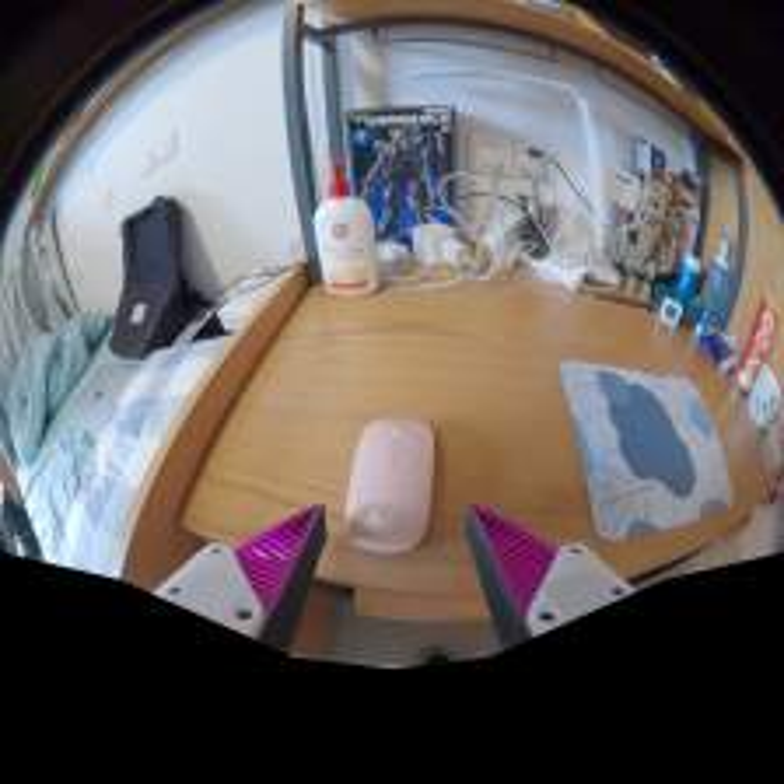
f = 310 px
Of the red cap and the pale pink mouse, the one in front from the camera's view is the pale pink mouse.
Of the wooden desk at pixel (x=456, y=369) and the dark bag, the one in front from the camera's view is the wooden desk.
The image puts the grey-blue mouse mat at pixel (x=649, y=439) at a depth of 23.3cm.
